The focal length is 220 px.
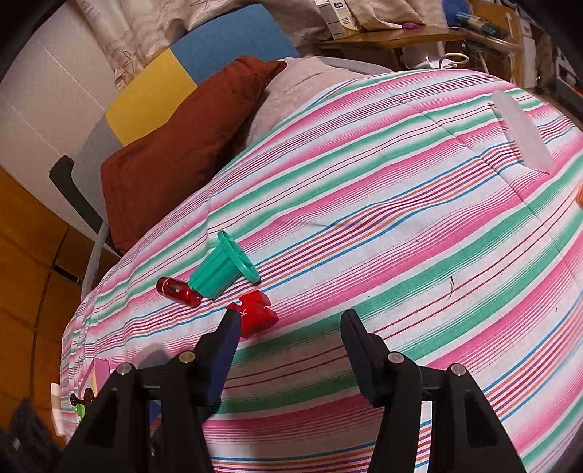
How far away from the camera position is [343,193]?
0.212 metres

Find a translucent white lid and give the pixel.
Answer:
(523, 133)

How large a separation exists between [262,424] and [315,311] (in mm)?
103

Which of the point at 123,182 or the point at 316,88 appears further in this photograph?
the point at 123,182

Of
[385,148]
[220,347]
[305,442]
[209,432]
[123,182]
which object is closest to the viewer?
[220,347]

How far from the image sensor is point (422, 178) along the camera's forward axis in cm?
17.9

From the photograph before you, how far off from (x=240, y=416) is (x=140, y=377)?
0.122 meters

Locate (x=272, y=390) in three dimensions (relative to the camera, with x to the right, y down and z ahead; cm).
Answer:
(-1.4, 10.6, 15.0)

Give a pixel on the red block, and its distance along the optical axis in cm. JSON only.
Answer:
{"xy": [257, 315], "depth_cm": 17.2}

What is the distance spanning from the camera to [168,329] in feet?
0.745

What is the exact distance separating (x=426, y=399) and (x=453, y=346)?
7.5 centimetres

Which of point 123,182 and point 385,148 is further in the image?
point 123,182

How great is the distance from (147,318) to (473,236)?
1.226 ft

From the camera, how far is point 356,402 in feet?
0.400

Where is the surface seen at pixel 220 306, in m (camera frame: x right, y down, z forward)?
(-0.069, 0.052, 0.211)

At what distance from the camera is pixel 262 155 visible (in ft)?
1.003

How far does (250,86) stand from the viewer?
35.8cm

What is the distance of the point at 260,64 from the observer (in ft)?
1.119

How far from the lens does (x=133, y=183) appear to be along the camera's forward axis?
0.392m
